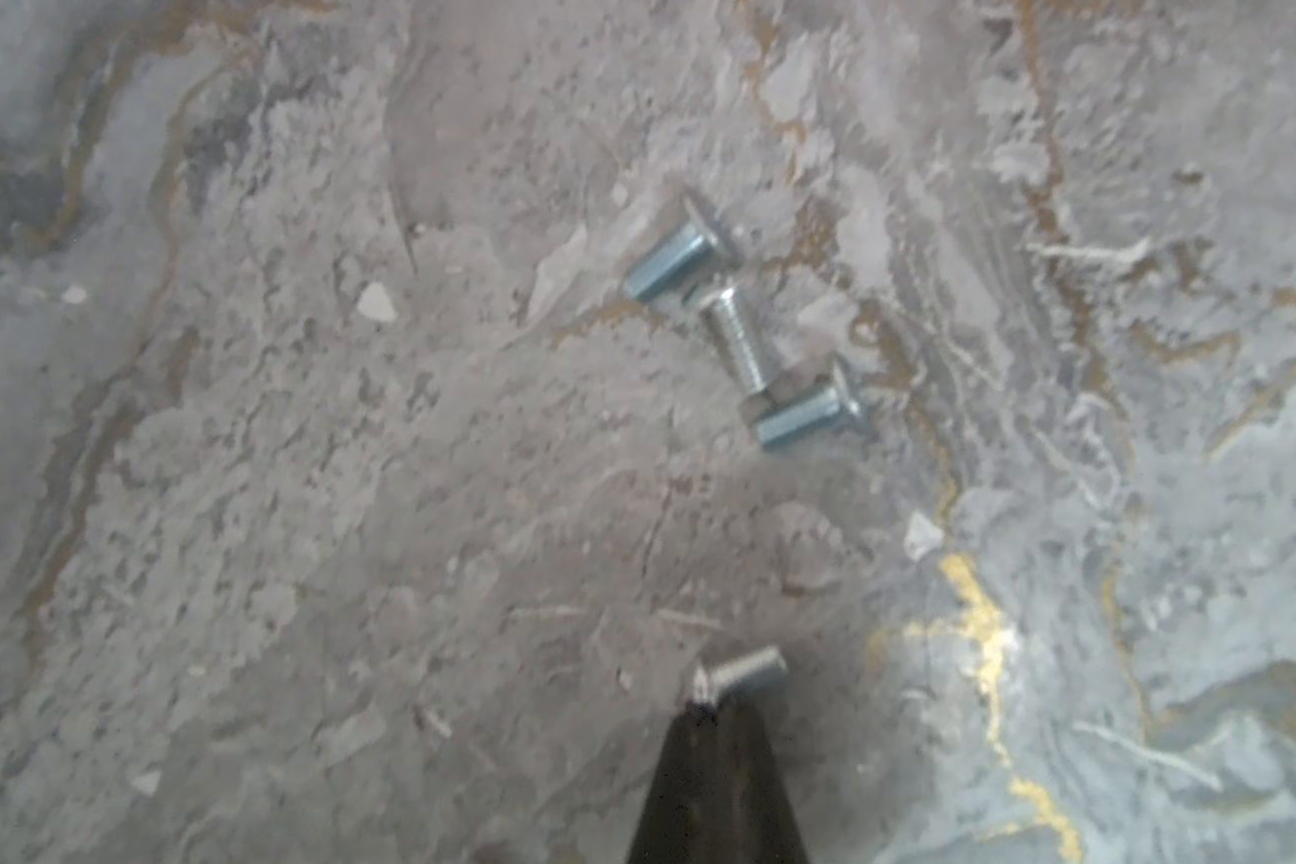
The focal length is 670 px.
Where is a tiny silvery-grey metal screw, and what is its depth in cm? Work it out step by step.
Position in the image: (834, 405)
Edge pixels: (782, 447), (855, 388)
Apparent size = √((855 − 782)² + (447 − 388)²) = 94 px
Actual size ≈ 1.3 cm
Depth = focal length × actual size / apparent size = 670 × 1.3 / 94 = 9.3 cm
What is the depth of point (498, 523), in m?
0.10
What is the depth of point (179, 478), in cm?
9.6
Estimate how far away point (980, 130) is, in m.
0.09
